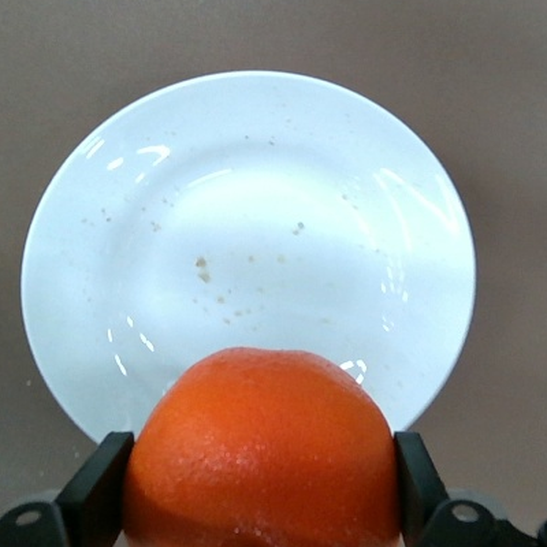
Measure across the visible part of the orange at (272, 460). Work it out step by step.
True size ≈ 6.8 cm
Opposite edges: (129, 460), (395, 460)
Apparent size = 395 - 129 = 266 px
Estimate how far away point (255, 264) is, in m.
0.285
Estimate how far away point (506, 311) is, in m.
0.324
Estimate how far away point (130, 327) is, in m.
0.281
